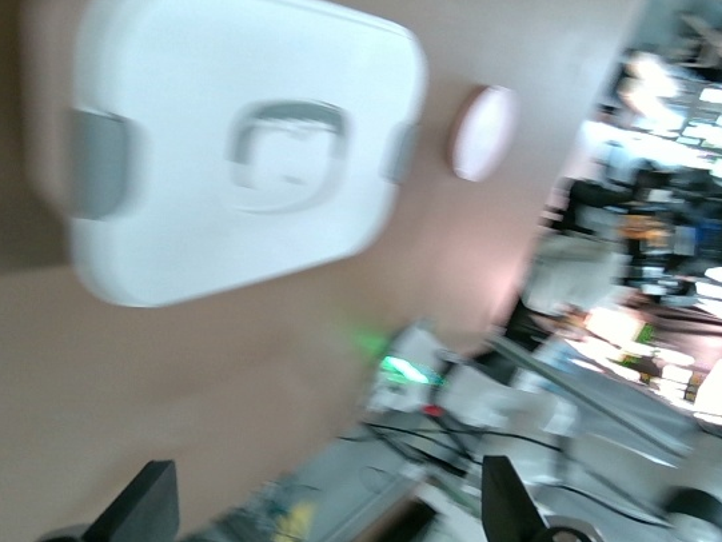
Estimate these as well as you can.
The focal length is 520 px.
- Between the box seen at (227, 122) and the surface at (643, 457), how much farther out is the latter? Use inches.
= 19.2
- Between the surface at (370, 362) and the surface at (489, 295), how much farther out is the latter? Use inches.
= 17.9
- Between the surface at (140, 70) and the surface at (114, 386), how much farther out is the latter? Use inches.
= 11.8
- Between the surface at (18, 270) and the surface at (348, 435), how much farther out is the latter? Use inches.
= 30.9
